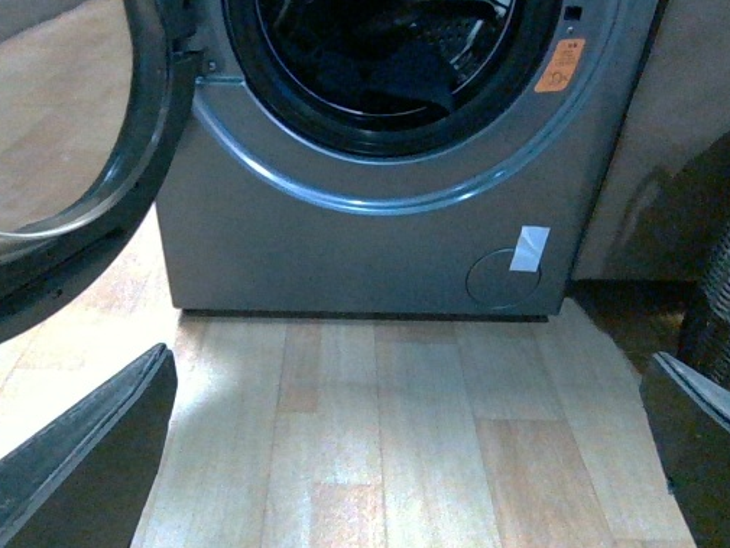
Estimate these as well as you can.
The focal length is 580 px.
(1) Which is further off, the spot at [61, 259] or the spot at [564, 307]?
Solution: That's the spot at [564, 307].
(2) Looking at this photo, what's the depth of the spot at [211, 380]?
Solution: Roughly 32.1 in.
(3) For the spot at [103, 187] and the spot at [590, 197], which is farther from the camera?
Solution: Looks like the spot at [590, 197].
